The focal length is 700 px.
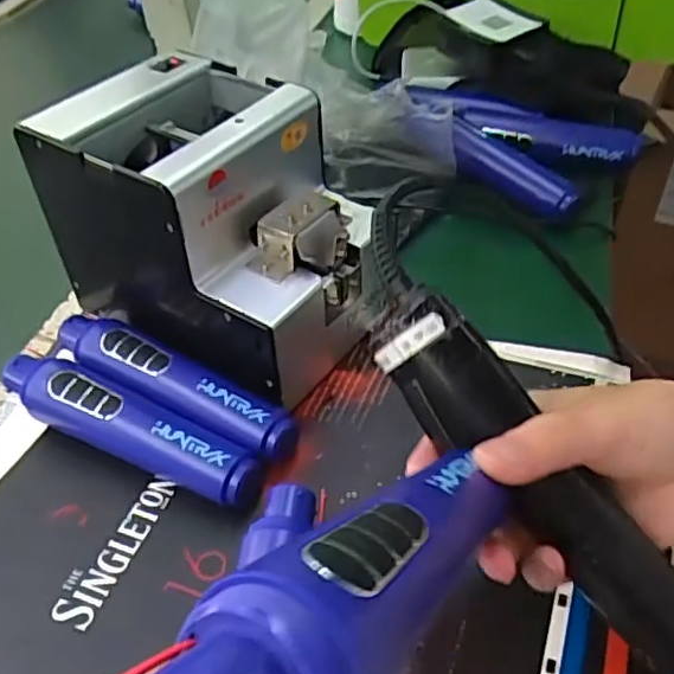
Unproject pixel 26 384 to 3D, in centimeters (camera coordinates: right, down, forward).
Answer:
(-18.5, 2.8, 41.9)

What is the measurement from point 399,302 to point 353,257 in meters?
0.130

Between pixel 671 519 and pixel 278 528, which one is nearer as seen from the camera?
pixel 671 519

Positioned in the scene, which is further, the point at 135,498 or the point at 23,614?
the point at 135,498

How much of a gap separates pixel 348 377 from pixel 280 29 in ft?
0.811

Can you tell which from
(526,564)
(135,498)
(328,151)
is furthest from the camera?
(328,151)

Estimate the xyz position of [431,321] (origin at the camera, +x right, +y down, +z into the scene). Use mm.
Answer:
(37, -6, 277)

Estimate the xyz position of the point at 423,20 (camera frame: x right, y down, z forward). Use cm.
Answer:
(8.1, -29.5, 65.8)

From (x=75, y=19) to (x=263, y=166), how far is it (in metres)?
0.778

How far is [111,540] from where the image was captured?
37.0cm

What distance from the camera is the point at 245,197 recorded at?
389mm

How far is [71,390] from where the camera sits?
40.4 cm

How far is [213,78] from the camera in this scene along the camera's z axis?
445 mm

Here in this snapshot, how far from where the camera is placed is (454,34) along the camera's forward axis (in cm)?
61.1

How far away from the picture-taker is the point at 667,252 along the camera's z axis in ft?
3.745

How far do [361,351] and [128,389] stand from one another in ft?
0.479

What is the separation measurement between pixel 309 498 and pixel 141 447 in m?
0.102

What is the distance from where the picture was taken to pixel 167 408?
39.8cm

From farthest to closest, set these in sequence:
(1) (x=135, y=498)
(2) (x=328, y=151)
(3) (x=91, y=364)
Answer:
(2) (x=328, y=151) → (3) (x=91, y=364) → (1) (x=135, y=498)

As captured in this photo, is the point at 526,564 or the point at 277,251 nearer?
the point at 526,564

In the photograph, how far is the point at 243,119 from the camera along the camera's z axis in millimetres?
387

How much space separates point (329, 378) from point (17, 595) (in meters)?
0.206

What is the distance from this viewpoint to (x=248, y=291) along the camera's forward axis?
0.384 metres
